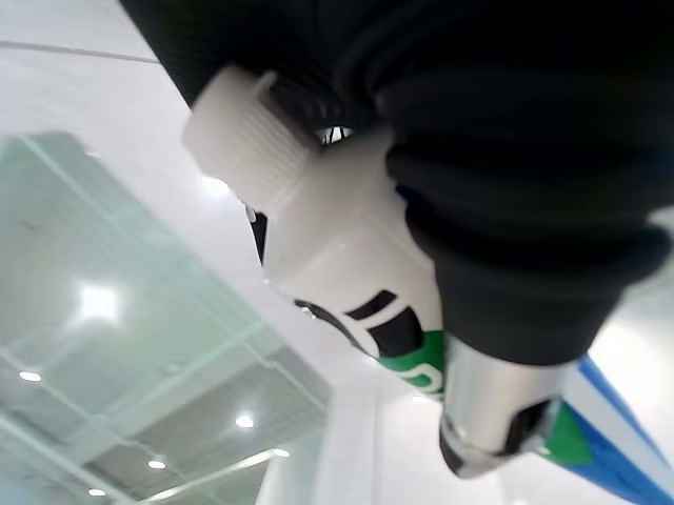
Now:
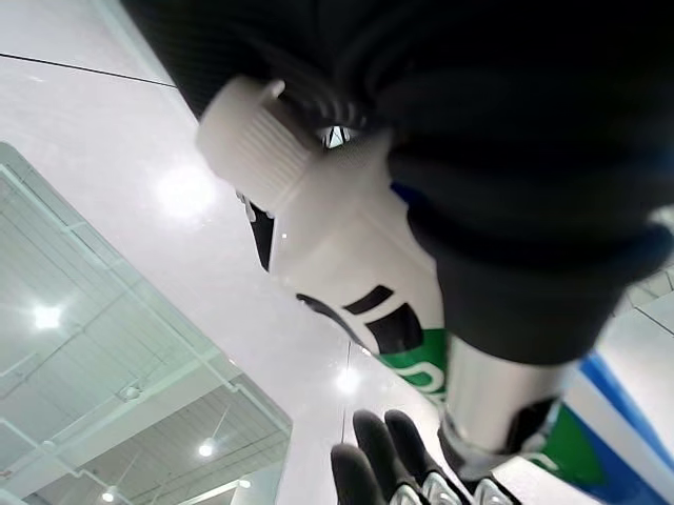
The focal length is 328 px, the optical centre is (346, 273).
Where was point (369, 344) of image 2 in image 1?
on the gripper
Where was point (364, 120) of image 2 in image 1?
on the gripper
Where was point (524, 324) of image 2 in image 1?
on the gripper
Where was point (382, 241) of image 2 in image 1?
moved
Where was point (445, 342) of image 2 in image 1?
on the gripper
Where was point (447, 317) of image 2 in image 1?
on the gripper
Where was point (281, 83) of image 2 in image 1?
on the gripper
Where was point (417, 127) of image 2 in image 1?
on the gripper
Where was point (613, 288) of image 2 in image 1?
on the gripper
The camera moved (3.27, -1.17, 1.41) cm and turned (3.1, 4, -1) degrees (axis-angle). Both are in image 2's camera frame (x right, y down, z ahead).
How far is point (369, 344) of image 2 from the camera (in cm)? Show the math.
Same point in image 1: it moves with the camera, so can't triangulate
Estimated depth ≈ 7.8 cm
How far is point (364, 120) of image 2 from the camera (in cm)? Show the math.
Same point in image 1: it moves with the camera, so can't triangulate
Estimated depth ≈ 6.6 cm
